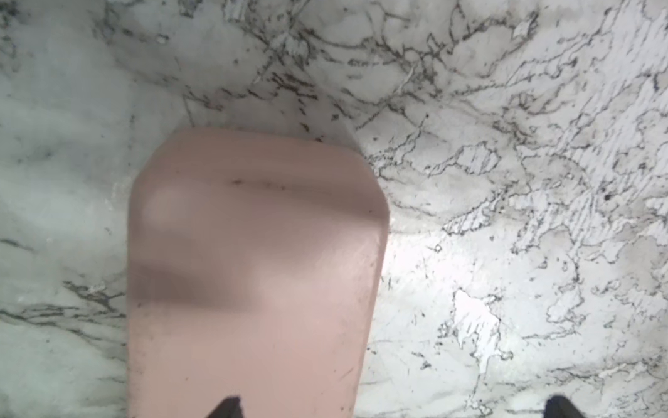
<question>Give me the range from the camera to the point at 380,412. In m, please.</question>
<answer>About 0.183 meters from the camera.</answer>
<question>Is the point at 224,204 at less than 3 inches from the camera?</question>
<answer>No</answer>
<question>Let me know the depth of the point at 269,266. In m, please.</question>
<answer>It's roughly 0.116 meters from the lens.</answer>
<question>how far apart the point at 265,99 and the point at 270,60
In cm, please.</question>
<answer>That's roughly 1.1 centimeters.</answer>
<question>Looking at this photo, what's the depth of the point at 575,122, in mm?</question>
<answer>The point at 575,122 sits about 141 millimeters away.</answer>
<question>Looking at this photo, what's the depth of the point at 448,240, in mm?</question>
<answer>154 millimeters.</answer>
